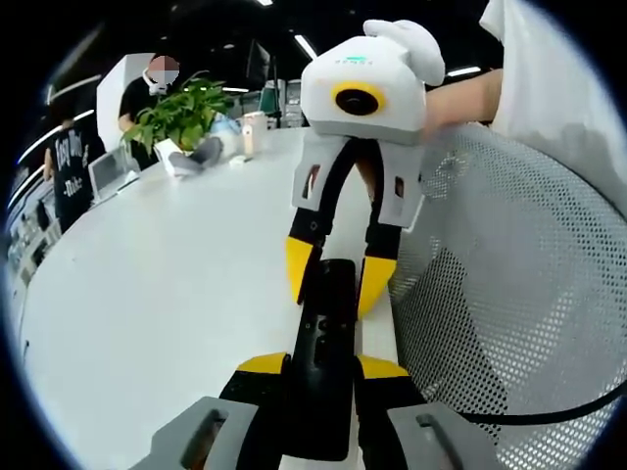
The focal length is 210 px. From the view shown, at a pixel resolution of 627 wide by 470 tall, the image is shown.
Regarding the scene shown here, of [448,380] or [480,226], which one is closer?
[448,380]

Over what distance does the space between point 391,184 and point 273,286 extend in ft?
0.412

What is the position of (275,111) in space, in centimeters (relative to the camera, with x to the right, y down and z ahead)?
(-41.1, -120.2, 142.3)

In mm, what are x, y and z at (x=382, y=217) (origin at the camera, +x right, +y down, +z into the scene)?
(38, -23, 129)

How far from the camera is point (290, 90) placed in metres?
4.601

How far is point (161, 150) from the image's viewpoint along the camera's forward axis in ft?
1.502

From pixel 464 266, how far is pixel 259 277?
0.184m

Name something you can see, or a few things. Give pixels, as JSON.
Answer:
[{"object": "white sleeve", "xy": [558, 69]}]

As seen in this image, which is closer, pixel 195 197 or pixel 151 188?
pixel 195 197

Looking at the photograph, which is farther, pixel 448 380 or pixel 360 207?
pixel 360 207

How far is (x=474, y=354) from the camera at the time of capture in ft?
0.363

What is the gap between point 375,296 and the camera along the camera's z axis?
0.449ft

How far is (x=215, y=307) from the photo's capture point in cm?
15.5

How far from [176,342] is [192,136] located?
0.592 meters

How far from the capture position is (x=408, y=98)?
0.078 m

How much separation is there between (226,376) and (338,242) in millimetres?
171

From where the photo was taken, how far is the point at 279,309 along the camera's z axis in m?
0.158

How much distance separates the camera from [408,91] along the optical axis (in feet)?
0.244
